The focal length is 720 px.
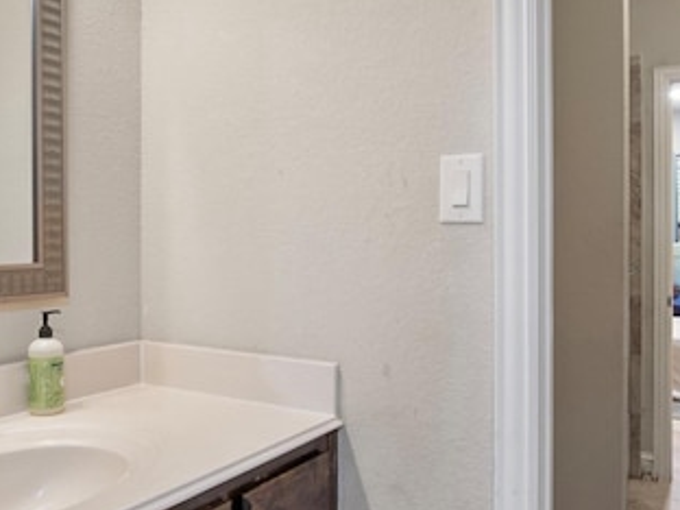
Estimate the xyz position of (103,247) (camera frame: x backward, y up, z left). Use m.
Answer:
(-1.61, 0.02, 0.54)

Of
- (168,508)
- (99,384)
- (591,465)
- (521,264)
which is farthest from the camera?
(591,465)

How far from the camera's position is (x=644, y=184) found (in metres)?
3.68

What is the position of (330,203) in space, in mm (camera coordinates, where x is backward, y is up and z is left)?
(-1468, 104, 24)

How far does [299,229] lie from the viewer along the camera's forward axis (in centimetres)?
150

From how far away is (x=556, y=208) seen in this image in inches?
93.6

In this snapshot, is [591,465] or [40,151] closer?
[40,151]

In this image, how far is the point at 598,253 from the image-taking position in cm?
236

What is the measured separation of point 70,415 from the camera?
1401 millimetres

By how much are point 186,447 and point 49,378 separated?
1.25ft

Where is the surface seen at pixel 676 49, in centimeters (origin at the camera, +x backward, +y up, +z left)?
(-393, 107, -173)

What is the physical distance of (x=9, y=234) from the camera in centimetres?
140

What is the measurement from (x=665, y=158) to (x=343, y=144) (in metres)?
2.78

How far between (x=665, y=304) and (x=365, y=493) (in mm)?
2759

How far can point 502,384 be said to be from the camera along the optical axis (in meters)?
1.30

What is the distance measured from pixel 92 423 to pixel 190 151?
65cm

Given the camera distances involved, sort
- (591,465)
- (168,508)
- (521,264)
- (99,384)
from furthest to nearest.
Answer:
1. (591,465)
2. (99,384)
3. (521,264)
4. (168,508)

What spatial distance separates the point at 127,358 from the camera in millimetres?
1642

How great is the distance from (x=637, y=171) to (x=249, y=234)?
2551mm

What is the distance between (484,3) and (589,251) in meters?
1.24

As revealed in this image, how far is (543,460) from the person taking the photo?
4.34ft

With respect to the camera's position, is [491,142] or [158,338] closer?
[491,142]

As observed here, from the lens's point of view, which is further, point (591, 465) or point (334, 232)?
point (591, 465)
